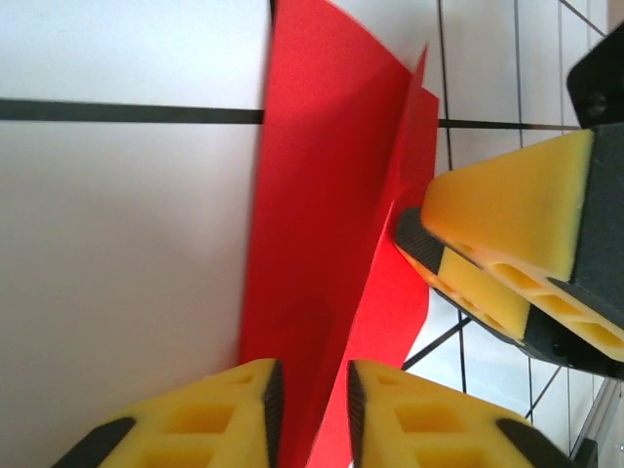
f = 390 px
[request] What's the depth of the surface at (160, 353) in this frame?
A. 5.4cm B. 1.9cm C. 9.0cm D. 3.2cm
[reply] C
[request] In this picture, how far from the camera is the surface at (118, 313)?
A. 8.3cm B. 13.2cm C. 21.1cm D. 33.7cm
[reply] A
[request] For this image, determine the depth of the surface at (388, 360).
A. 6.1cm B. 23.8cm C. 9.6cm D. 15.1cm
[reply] D
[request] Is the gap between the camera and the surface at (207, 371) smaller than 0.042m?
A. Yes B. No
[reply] B
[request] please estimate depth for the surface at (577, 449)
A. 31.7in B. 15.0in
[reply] B
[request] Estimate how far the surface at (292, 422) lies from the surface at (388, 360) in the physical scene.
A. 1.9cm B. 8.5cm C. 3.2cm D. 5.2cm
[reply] D
